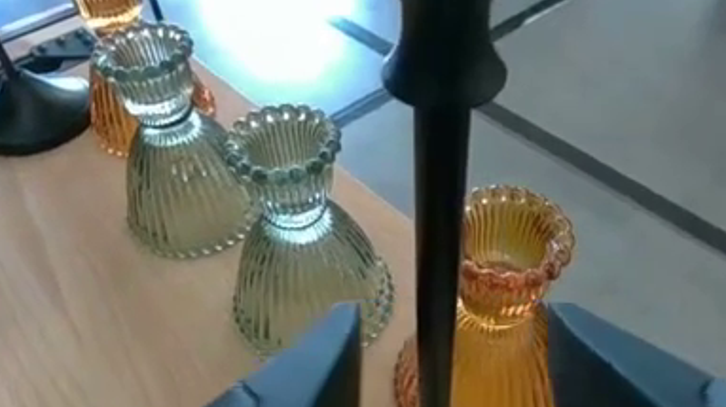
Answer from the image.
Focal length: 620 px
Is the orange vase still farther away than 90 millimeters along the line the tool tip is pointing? no
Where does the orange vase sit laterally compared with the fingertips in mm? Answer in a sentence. My estimate is 15 millimeters to the right.
